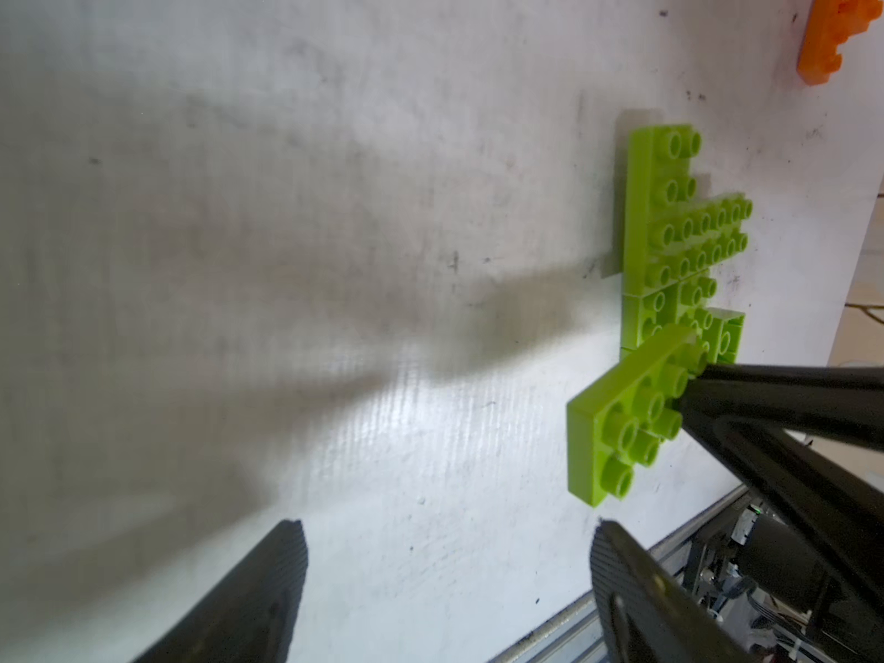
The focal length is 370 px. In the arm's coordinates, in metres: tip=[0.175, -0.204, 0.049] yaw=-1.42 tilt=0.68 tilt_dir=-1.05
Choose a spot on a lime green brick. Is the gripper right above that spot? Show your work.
Lime green brick: at (622, 417)
Going straight down, the gripper lands at: (381, 469)
Gap right in the image ≈ 0.046 m
Gap up in the image ≈ 0.025 m
Image right, in the arm's axes = (cos(yaw), sin(yaw)) = (cos(-1.42), sin(-1.42)) = (0.150, -0.989)
Image up, in the arm's axes = (-sin(yaw), cos(yaw)) = (0.989, 0.150)
Move = gap right × image right + gap up × image up = 0.046 × (0.150, -0.989) + 0.025 × (0.989, 0.150) = (0.032, -0.042) m
Goal = tip + move = (0.175, -0.204) + (0.032, -0.042) = (0.207, -0.246) m
Length of the move = √(0.032² + (-0.042)²) = 0.053 m
Lined up (within 0.02 m)? 0.053 ≥ 0.02, so no
